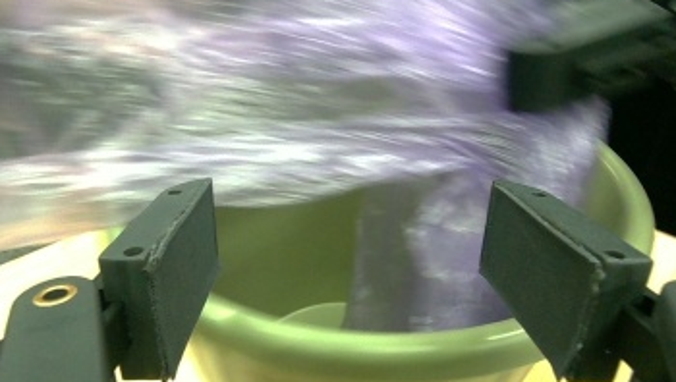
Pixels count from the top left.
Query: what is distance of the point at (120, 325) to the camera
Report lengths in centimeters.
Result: 6.6 cm
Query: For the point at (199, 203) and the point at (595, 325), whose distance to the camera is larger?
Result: the point at (199, 203)
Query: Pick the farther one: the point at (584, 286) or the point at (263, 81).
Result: the point at (263, 81)
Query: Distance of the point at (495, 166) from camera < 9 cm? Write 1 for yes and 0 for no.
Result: 0
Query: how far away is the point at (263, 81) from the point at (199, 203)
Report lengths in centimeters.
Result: 5.0 cm
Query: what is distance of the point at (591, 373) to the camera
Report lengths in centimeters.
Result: 6.7 cm
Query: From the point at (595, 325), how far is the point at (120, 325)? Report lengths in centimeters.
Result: 7.5 cm
